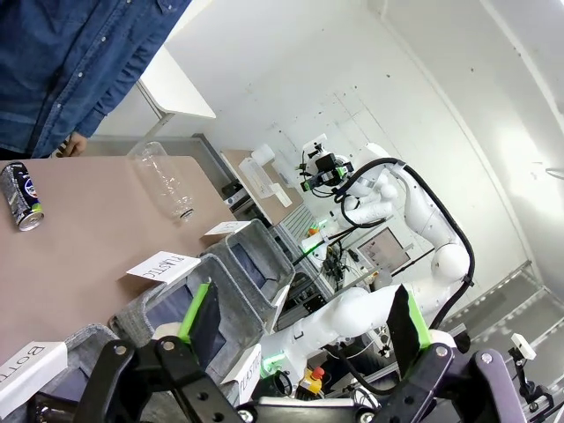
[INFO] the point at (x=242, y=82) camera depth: 3101 mm
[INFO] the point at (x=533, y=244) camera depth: 2578 mm
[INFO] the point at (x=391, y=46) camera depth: 2868 mm
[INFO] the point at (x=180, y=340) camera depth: 99 mm
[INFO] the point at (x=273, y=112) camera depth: 3288 mm
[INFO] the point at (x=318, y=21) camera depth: 2751 mm
